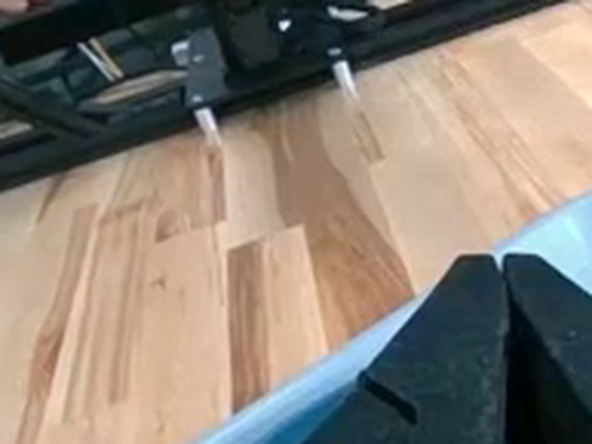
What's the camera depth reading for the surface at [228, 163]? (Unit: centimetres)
67.6 cm
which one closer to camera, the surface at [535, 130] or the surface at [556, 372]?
the surface at [556, 372]
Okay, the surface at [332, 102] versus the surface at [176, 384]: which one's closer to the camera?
the surface at [176, 384]
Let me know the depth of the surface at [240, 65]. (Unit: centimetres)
75.7 cm
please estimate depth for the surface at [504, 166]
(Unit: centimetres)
53.5 cm
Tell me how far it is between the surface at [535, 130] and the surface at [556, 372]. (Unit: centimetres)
50.1 cm
